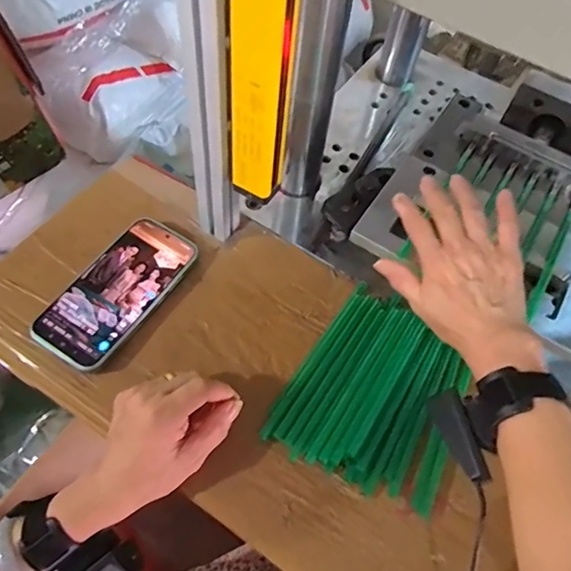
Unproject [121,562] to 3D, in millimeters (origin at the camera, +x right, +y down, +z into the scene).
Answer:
(-125, 212, 374)

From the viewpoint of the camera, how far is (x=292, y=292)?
0.489m

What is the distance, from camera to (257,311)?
473 mm

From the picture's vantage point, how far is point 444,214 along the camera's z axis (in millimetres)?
423

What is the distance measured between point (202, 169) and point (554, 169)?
0.363 metres

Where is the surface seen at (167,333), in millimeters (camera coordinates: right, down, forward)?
(-110, 44, 453)

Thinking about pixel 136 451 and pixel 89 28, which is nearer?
pixel 136 451

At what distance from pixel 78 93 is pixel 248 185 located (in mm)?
701

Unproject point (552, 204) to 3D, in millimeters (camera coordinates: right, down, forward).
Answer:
(273, -83, 500)

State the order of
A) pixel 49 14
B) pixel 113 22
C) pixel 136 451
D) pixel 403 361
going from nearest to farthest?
pixel 136 451
pixel 403 361
pixel 49 14
pixel 113 22

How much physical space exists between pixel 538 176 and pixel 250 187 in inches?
12.37

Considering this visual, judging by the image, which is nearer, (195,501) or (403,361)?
(195,501)

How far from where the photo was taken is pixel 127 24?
945mm

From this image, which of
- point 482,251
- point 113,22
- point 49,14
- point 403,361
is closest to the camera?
point 482,251

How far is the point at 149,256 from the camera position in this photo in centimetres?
48.1

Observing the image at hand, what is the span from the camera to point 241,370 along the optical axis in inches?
17.37

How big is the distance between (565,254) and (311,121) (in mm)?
277

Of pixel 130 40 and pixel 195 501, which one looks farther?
pixel 130 40

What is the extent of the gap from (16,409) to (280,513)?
0.594 m

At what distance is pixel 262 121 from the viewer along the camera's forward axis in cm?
35.7

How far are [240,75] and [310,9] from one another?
0.337 ft

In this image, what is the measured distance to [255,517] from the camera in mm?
383

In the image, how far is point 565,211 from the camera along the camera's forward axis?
0.496 metres
